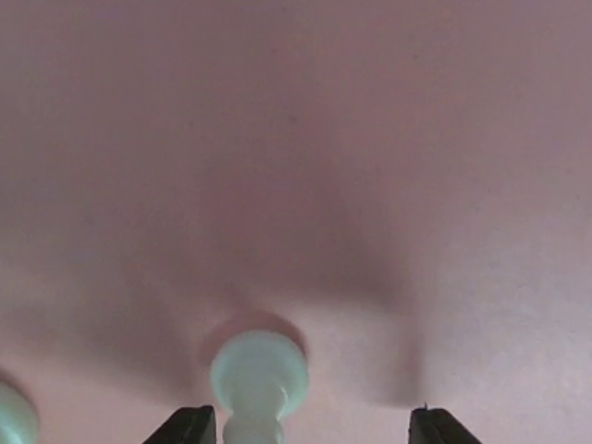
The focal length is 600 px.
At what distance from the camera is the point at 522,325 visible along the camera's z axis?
95 mm

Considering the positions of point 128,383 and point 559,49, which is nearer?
point 559,49

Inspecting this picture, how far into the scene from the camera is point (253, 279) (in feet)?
0.30

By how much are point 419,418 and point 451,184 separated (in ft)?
0.12

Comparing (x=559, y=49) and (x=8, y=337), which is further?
(x=8, y=337)

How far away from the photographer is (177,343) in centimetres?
9.8

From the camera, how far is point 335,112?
0.08m

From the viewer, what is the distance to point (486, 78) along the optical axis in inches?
3.13

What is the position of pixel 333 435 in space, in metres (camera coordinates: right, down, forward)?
(0.007, 0.038, 0.105)

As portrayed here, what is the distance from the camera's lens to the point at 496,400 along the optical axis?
0.10 metres

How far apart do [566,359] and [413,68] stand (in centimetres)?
5.5

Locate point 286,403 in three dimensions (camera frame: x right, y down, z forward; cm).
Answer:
(-0.2, 2.9, 9.6)

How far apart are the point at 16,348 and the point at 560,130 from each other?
0.09 metres

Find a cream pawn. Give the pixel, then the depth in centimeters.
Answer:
(256, 389), 9.4 centimeters

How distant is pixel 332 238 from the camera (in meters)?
0.09

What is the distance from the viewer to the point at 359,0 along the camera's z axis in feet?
0.25

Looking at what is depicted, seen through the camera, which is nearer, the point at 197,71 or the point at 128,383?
the point at 197,71
